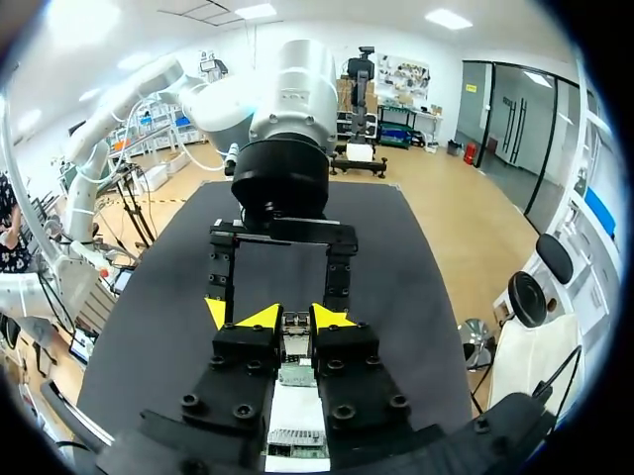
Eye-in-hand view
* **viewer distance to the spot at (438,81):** 104.2 inches
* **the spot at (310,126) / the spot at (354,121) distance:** 84.8 inches
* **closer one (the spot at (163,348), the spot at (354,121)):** The spot at (163,348)
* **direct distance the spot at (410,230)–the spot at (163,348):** 22.5 inches
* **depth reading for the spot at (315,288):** 14.0 inches
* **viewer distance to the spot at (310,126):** 7.0 inches
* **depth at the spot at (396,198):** 22.5 inches
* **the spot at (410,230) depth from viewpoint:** 18.2 inches
